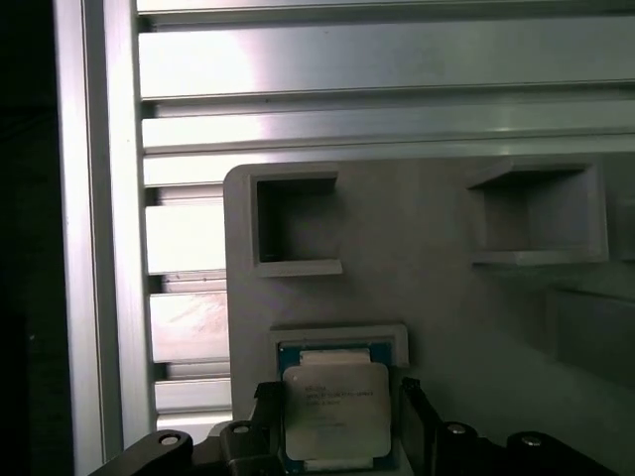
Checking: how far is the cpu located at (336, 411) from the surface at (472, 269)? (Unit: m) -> 0.084m
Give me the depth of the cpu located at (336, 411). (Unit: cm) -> 15.2cm
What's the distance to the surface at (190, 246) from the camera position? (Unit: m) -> 0.179m
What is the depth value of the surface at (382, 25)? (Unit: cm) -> 18.1cm
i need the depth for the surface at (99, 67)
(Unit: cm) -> 17.9cm
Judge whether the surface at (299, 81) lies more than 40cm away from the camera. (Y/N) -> N
